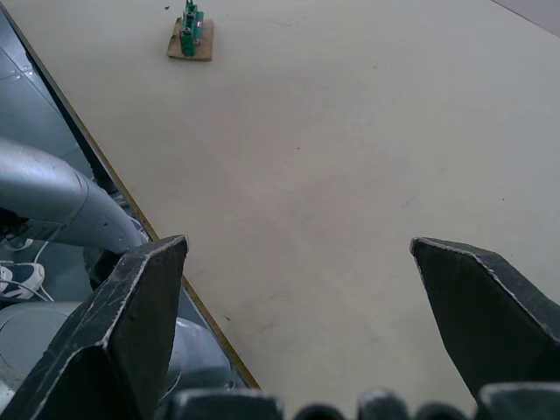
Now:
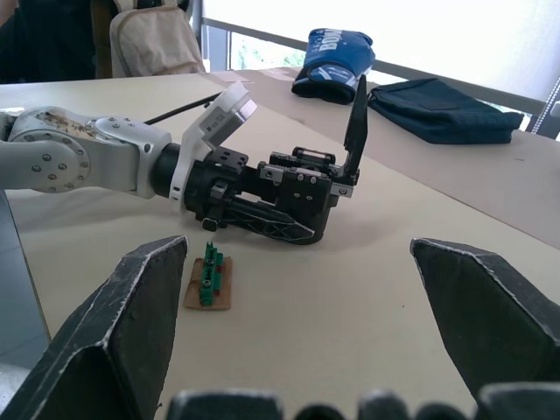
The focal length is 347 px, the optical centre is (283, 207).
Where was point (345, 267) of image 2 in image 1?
[325, 32]
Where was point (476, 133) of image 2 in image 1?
out of view
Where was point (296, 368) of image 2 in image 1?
[267, 100]
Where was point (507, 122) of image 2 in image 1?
out of view
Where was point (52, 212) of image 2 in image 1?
out of view
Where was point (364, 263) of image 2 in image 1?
[345, 30]
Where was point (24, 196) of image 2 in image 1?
out of view
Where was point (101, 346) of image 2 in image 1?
on the gripper
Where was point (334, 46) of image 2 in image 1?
out of view
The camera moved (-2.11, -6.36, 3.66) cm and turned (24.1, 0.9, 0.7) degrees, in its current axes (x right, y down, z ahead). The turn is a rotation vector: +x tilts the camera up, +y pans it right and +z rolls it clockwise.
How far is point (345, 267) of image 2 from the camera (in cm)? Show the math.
Match in image 1: (325, 32)
Lens distortion: small
Corrected for the turn = (325, 32) rotated by (-24.1, -0.9, -0.7) degrees = (314, 191)
Disparity in y = 191 − 267 = -76 px
Pixels from centre = 191 − 207 = -16 px
Depth = (focal length × move down − pixels from centre × move ahead) / disparity = (347 × (-6.36) − (-16) × 3.66) / (-76) = (-2206.92 − (-58.56)) / (-76) = -2148.36 / (-76) = 28.3 cm
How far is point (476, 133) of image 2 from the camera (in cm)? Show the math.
Match in image 1: out of view, so can't triangulate
Estimated depth ≈ 56.5 cm
